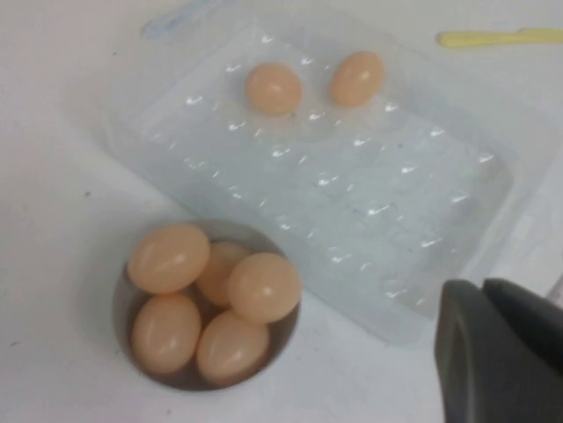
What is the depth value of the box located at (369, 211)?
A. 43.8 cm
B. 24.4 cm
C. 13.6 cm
A

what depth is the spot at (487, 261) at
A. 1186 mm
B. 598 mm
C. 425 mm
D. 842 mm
C

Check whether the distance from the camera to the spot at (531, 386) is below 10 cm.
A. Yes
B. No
A

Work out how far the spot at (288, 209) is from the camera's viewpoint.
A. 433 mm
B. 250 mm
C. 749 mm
A

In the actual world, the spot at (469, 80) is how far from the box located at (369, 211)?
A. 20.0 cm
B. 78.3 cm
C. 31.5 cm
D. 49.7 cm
A

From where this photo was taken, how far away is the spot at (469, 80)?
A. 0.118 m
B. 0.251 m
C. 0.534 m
C

